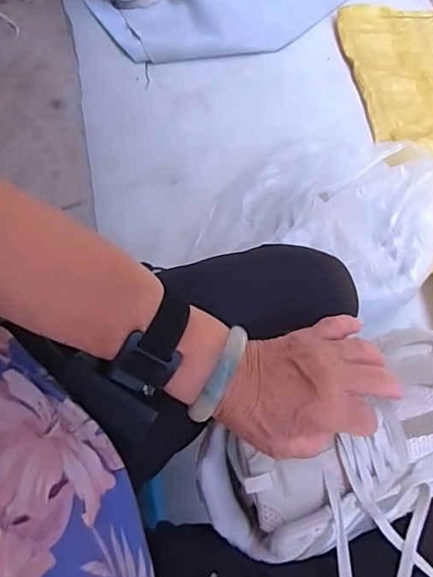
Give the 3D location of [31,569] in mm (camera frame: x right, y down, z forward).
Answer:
(-93, 137, 285)

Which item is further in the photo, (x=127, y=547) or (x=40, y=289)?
(x=127, y=547)

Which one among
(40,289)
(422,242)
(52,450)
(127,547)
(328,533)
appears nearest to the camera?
(40,289)

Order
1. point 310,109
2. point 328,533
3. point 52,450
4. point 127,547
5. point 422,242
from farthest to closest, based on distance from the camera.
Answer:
point 310,109, point 422,242, point 328,533, point 127,547, point 52,450

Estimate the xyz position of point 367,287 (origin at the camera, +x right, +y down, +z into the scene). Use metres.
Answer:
(0.197, -0.007, 0.650)

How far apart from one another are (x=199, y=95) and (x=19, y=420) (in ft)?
2.499

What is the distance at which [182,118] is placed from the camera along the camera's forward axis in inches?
36.34

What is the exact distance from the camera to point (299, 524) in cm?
38.1

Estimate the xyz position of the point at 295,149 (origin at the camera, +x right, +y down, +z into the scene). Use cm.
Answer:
(12.6, -22.6, 75.8)

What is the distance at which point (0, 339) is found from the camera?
1.301 ft

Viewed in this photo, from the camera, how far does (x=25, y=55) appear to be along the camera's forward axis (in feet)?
3.305

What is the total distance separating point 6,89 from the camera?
0.997 metres

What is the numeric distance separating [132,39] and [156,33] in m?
0.053

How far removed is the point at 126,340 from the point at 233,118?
69.4 cm

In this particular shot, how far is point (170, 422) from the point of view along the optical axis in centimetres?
42.9

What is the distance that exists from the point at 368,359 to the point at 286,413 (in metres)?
0.078

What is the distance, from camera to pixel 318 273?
485 millimetres

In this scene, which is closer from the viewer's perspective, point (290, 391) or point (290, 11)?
point (290, 391)

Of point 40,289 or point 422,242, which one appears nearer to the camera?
point 40,289

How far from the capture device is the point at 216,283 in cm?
48.8

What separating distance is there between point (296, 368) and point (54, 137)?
2.691 ft

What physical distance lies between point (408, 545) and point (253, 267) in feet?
0.827

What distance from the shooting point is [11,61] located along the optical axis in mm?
1003
